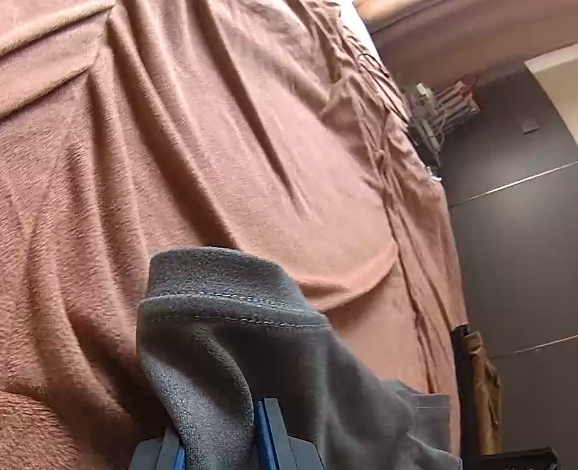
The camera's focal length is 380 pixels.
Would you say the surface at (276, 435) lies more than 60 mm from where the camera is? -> Yes
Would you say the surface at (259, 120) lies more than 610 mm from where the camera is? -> No
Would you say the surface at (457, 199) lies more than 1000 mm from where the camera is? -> Yes
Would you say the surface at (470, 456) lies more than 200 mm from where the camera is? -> Yes
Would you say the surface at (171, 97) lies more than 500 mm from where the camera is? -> No
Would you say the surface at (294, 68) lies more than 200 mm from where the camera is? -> Yes
